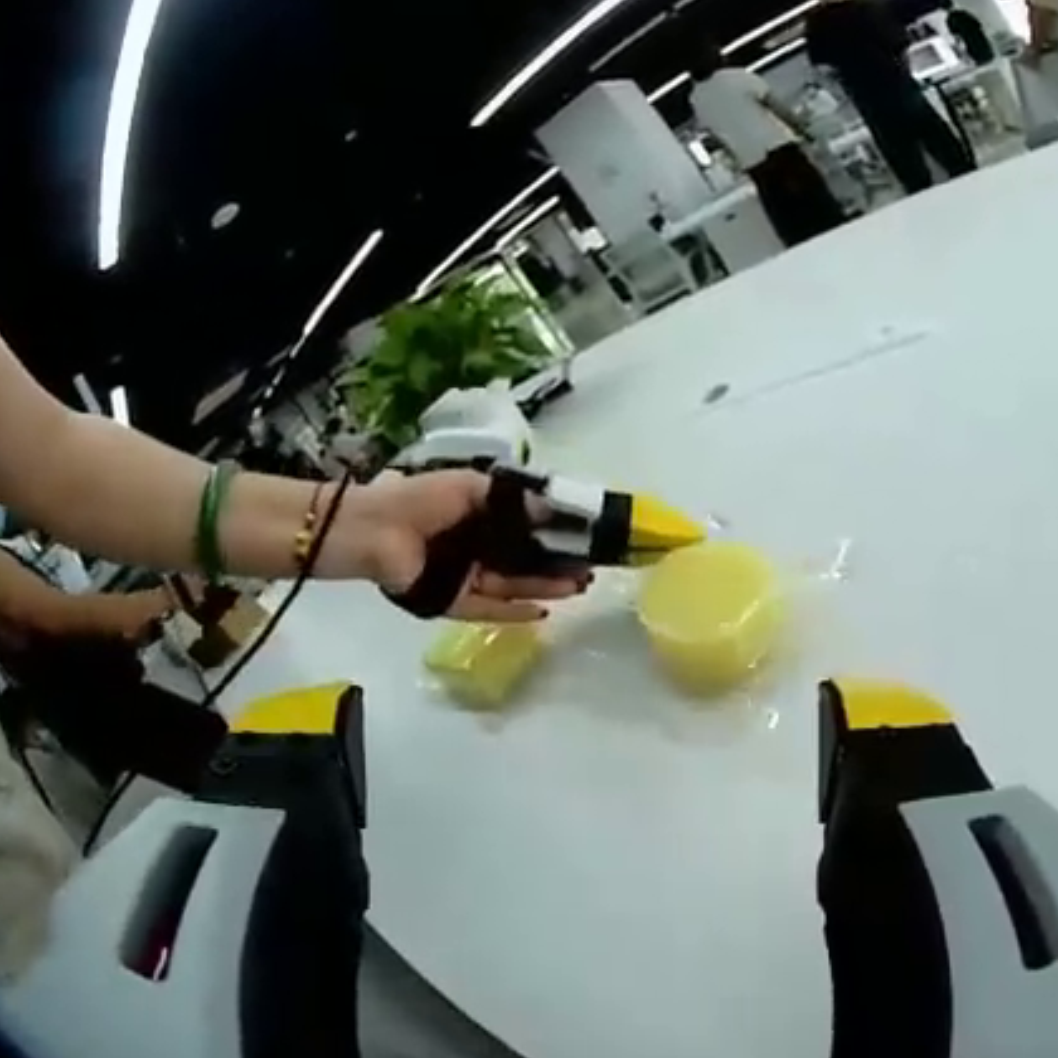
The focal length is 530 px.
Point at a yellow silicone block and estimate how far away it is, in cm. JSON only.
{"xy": [714, 598], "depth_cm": 27.3}
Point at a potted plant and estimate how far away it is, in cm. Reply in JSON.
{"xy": [467, 338], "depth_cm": 83.7}
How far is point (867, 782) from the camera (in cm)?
6.7
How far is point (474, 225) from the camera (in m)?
5.431
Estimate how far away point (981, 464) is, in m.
0.258
